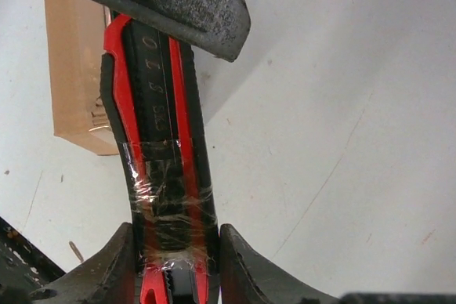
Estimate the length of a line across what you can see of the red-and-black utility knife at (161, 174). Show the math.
True span ≈ 3.0 cm
Edges: (127, 180), (208, 168)
Apparent span = √((208 − 127)² + (180 − 168)²) = 82 px
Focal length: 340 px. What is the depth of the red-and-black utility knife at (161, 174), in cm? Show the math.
Depth = focal length × true span / apparent span = 340 × 3.0 / 82 = 12.4 cm
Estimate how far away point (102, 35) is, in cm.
25.7
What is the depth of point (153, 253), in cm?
13.3
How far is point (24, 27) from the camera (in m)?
0.396
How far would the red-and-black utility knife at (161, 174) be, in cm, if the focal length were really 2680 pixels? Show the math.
Depth = focal length × true span / apparent span = 2680 × 3.0 / 82 = 98.0 cm
